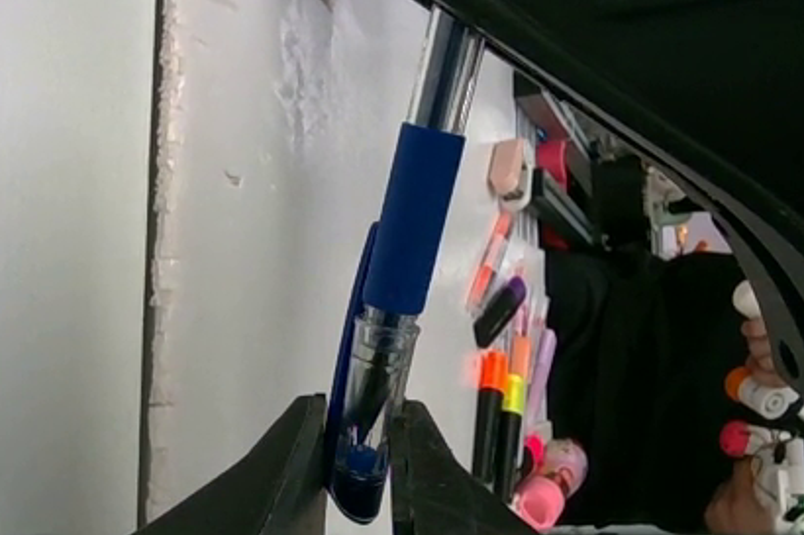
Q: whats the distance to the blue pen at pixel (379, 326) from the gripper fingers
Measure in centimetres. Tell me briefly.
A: My estimate: 3.3 cm.
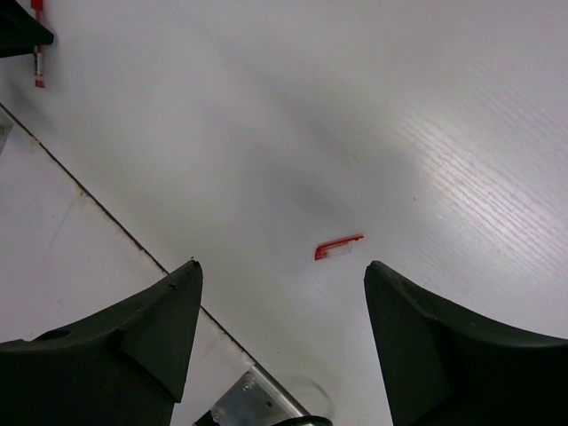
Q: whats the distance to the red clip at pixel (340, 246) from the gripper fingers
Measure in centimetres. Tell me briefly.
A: My estimate: 18.6 cm.
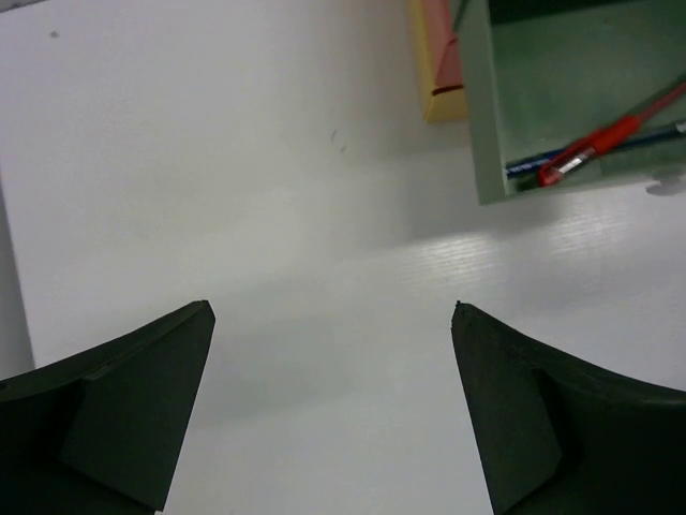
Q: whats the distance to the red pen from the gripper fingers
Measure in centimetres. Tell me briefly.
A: My estimate: 19.0 cm.
